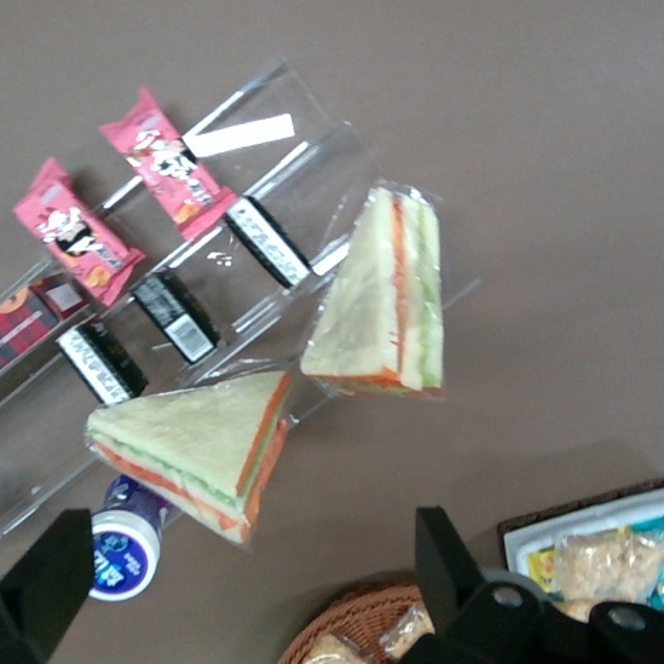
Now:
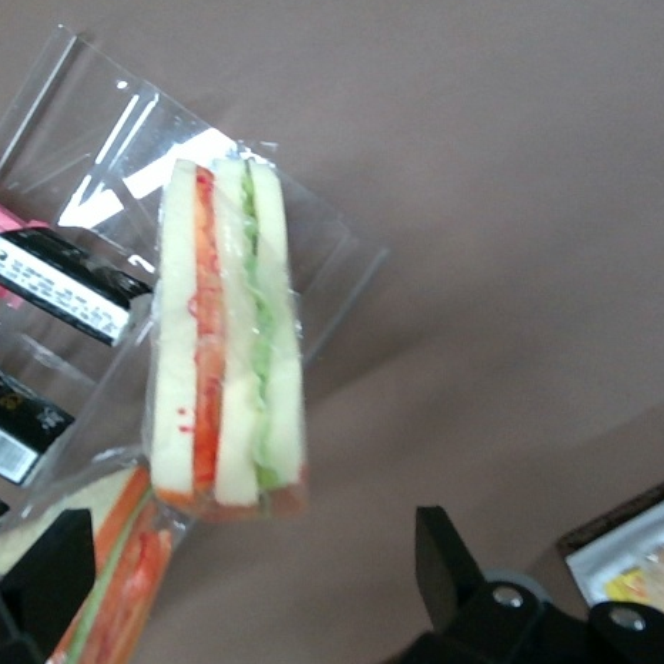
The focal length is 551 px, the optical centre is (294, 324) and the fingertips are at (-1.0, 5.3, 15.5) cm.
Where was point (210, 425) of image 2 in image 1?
[403, 345]
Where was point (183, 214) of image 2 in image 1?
[387, 224]
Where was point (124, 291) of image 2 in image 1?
[304, 256]
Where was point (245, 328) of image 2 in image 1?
[420, 300]
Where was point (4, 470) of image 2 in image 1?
[187, 351]
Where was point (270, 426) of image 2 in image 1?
[428, 356]
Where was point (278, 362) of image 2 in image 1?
[435, 324]
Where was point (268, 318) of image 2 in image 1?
[430, 299]
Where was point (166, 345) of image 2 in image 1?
[383, 297]
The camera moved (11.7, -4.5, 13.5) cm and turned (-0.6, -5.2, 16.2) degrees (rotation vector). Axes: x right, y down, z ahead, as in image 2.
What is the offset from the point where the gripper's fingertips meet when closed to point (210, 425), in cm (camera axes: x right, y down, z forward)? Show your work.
Same point in image 1: (403, 345)
Lens distortion: small
Without the rotation = (403, 345) rotated by (0.6, 5.2, -16.2) degrees = (456, 301)
Parallax in x = 456 - 210 = 246 px
Pixels from centre = 456 - 294 = 162 px
Depth = (focal length * move right - pixels from centre * move ahead) / parallax = (551 * 11.7 - 162 * 13.5) / 246 = (6446.7 - 2187) / 246 = 4259.7 / 246 = 17.3 cm
Right of the camera = (x - centre x) * depth / focal length = (210 - 294) * 17.3 / 551 = -2.6 cm
Down from the camera = (y - centre y) * depth / focal length = (425 - 324) * 17.3 / 551 = 3.2 cm
From the fingertips = (right, down, depth) - fingertips = (-2.6, 3.2, 17.3) - (-1.0, 5.3, 15.5) = (-1.6, -2.1, 1.8) cm
Between the fingers? no
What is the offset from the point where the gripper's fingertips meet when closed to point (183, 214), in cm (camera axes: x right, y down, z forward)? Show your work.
Same point in image 1: (387, 224)
Lens distortion: small
Without the rotation = (387, 224) rotated by (0.6, 5.2, -16.2) degrees = (406, 187)
Parallax in x = 406 - 183 = 223 px
Pixels from centre = 406 - 294 = 112 px
Depth = (focal length * move right - pixels from centre * move ahead) / parallax = (551 * 11.7 - 112 * 13.5) / 223 = (6446.7 - 1512) / 223 = 4934.7 / 223 = 22.1 cm
Right of the camera = (x - centre x) * depth / focal length = (183 - 294) * 22.1 / 551 = -4.5 cm
Down from the camera = (y - centre y) * depth / focal length = (214 - 324) * 22.1 / 551 = -4.4 cm
From the fingertips = (right, down, depth) - fingertips = (-4.5, -4.4, 22.1) - (-1.0, 5.3, 15.5) = (-3.5, -9.7, 6.6) cm
Between the fingers? no
